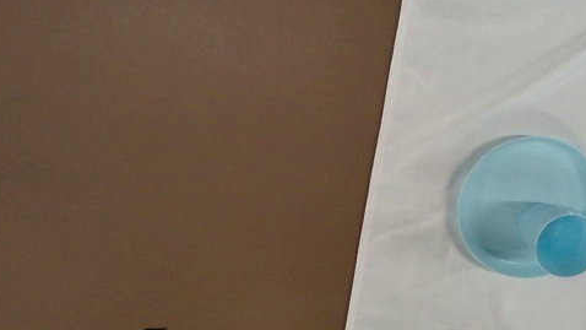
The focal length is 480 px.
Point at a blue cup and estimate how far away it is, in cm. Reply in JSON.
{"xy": [569, 243], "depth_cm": 55.2}
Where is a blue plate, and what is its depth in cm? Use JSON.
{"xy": [506, 196], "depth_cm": 60.8}
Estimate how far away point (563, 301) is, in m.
0.636
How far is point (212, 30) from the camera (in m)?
0.584
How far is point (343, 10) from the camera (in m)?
0.575
